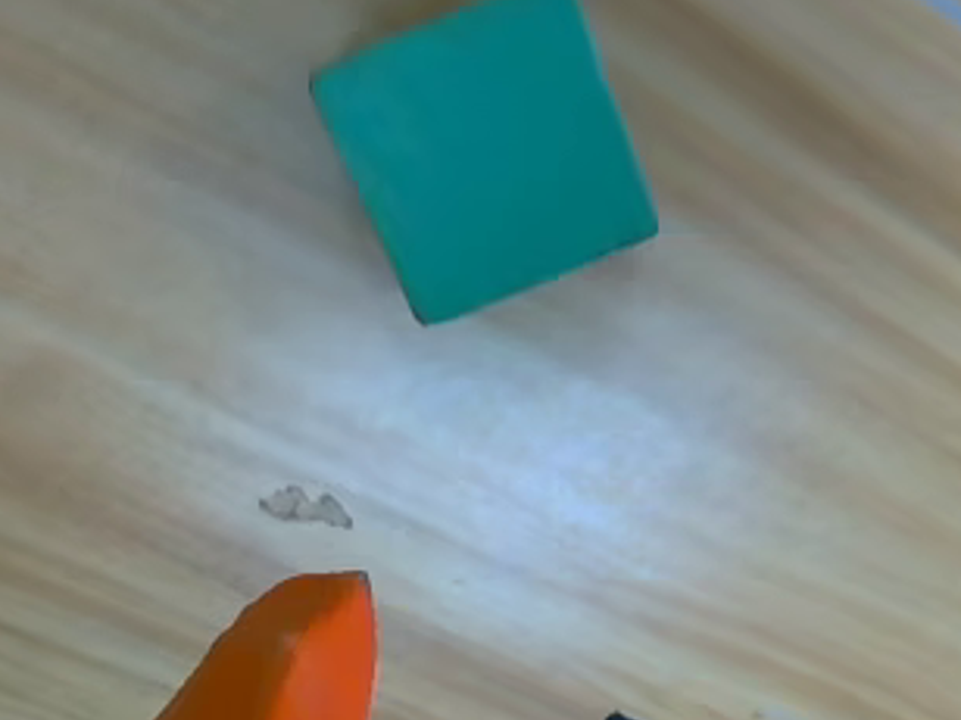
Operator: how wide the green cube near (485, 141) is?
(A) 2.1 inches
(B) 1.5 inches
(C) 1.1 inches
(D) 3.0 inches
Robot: B
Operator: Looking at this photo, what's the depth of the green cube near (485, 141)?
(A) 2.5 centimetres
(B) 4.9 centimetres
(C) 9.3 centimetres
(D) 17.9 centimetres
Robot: D
